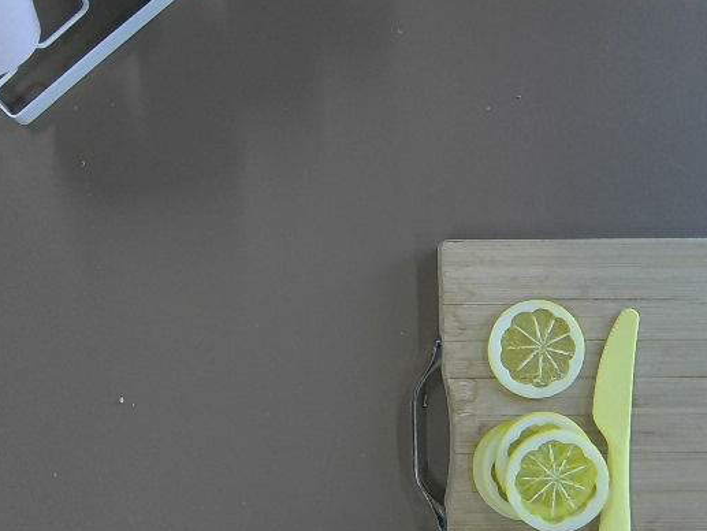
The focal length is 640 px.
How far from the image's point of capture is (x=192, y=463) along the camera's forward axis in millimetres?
385

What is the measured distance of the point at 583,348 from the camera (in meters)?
0.379

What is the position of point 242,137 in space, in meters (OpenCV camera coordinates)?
(-0.072, -0.083, 0.415)

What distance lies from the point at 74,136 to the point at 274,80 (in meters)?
0.134

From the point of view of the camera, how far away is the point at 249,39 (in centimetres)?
42.5

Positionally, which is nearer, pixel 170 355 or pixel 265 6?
pixel 170 355

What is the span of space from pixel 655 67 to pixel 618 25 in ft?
0.124

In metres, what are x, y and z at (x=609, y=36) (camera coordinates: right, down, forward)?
(0.172, -0.154, 0.428)

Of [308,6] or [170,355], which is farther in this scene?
[308,6]

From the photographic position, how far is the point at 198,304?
1.310 feet

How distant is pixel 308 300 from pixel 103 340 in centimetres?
12.9

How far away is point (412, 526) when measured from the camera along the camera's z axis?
38.2cm

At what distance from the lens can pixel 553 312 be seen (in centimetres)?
38.2

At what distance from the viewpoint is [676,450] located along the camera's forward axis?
1.232ft

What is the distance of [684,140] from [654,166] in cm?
2.8

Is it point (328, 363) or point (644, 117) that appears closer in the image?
point (328, 363)

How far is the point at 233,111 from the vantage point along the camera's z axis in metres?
0.418

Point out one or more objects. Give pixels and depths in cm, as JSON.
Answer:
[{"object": "lemon slices", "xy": [538, 349], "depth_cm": 37.9}]
